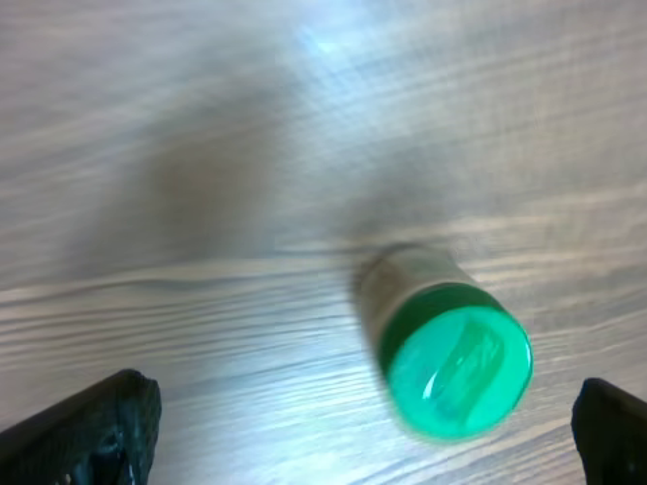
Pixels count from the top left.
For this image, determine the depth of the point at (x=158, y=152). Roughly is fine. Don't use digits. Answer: twenty-three centimetres
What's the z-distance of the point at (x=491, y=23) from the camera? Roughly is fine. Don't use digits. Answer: twenty-three centimetres
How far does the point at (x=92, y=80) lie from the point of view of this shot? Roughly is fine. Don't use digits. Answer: twenty-two centimetres
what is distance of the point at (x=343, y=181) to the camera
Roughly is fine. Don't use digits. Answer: twenty-four centimetres
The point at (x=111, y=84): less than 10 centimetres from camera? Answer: no
